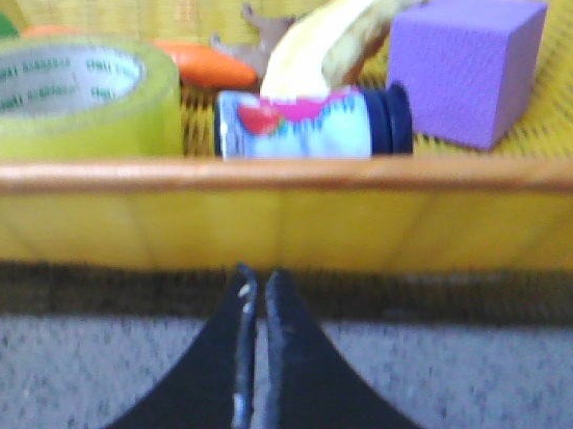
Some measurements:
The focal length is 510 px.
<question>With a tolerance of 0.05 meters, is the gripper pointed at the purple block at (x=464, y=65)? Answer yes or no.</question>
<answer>No</answer>
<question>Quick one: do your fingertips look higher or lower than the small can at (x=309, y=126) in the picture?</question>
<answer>In the picture, the fingertips appear lower than the small can at (x=309, y=126).</answer>
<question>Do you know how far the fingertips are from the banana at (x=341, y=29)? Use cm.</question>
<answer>20.9 centimeters away.</answer>
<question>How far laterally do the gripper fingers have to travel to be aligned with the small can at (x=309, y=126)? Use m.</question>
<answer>That's 0.022 meters to the right.</answer>
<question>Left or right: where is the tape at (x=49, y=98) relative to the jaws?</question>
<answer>That's left.</answer>
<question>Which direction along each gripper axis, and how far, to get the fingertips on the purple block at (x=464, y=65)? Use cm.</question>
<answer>Go 10.4 centimeters to the right, 3.0 centimeters up and 15.3 centimeters forward.</answer>
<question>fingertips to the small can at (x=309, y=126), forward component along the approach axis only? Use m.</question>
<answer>0.098 meters forward.</answer>
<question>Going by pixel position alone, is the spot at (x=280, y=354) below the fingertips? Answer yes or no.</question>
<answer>Yes.</answer>
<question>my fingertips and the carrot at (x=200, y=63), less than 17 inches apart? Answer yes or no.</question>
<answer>Yes</answer>
